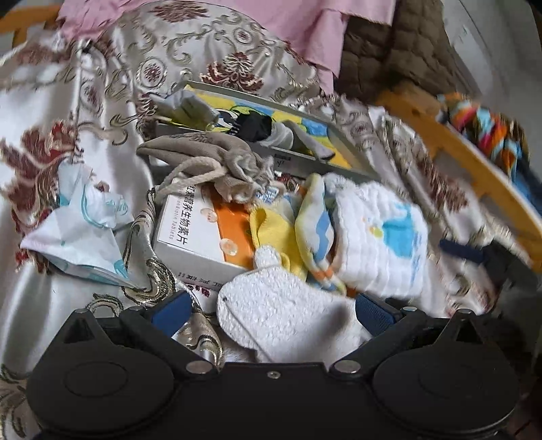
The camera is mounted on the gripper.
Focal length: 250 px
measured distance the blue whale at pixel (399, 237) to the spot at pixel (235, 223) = 16.0 cm
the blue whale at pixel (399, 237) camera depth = 23.0 cm
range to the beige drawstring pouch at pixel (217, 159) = 17.7 cm
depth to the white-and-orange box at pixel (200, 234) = 16.0 cm
